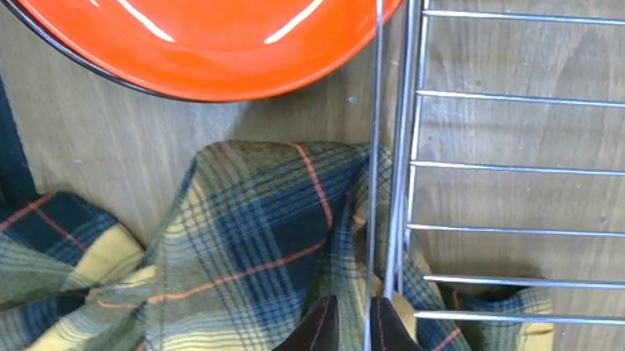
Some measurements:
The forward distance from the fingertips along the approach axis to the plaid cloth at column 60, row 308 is 6 cm.
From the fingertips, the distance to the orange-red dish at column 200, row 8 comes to 13 cm.
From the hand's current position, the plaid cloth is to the left.
